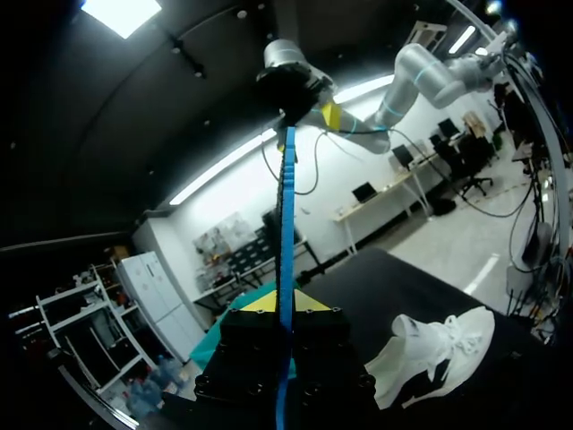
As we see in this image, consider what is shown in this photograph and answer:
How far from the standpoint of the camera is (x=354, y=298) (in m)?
0.559

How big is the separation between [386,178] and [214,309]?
13.638 feet

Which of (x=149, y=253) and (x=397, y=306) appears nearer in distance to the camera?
(x=397, y=306)

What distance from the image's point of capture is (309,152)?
10.334 ft

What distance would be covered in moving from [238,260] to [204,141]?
219.8cm

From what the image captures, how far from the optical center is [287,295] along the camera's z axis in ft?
0.279

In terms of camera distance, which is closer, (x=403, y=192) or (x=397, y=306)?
(x=397, y=306)

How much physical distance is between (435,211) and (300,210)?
225.9cm

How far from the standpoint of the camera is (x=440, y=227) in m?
1.903

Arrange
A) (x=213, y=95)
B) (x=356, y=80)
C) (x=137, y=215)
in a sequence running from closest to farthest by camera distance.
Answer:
(x=213, y=95)
(x=356, y=80)
(x=137, y=215)

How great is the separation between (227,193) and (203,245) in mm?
1124

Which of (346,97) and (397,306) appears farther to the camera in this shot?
(346,97)

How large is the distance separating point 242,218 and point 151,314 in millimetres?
2301

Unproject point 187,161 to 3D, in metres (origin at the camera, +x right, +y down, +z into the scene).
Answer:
(-1.828, -1.070, 3.018)

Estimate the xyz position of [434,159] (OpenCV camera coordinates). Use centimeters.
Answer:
(304.5, -123.8, 287.7)

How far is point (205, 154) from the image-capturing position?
3.003 metres

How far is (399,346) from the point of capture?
0.189m

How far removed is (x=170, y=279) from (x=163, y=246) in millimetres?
644

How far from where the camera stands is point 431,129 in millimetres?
2812

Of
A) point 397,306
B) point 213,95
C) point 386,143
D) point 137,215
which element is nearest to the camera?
point 397,306

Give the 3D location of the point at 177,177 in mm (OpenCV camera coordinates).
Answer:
(-2039, -785, 3047)

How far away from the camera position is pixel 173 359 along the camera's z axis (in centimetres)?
174.9

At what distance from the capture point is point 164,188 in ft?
10.082
